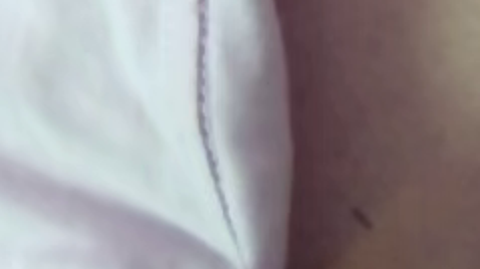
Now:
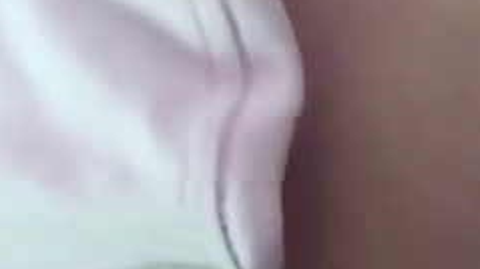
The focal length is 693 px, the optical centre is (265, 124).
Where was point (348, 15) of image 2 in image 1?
out of view
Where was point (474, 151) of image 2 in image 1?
out of view
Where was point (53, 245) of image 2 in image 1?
out of view
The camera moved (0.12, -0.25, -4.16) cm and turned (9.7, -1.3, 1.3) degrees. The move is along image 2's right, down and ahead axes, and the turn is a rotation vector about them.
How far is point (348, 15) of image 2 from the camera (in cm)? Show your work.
Match in image 1: out of view, so can't triangulate
Estimated depth ≈ 14.3 cm
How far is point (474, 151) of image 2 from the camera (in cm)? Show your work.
Match in image 1: out of view, so can't triangulate
Estimated depth ≈ 13.5 cm
